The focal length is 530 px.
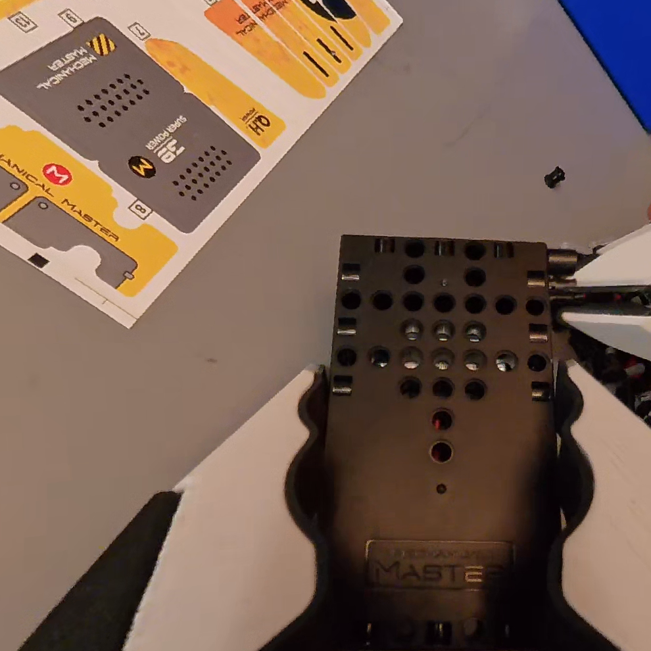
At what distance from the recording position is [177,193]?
166 millimetres

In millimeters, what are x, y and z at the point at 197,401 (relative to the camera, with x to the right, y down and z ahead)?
(-30, 21, 141)

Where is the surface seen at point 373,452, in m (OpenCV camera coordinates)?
(0.012, 0.031, 0.122)

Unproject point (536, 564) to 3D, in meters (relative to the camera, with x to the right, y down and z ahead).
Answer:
(0.047, 0.055, 0.106)

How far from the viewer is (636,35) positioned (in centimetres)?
34.1

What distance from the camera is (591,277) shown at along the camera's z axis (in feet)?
0.497

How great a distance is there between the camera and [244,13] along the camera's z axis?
209 millimetres

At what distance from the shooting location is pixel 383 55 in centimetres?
24.0

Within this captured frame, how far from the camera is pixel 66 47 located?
17.0 centimetres

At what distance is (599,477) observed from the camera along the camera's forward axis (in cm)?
8.2

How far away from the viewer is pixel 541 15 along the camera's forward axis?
1.115ft

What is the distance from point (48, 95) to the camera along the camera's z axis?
0.161 m
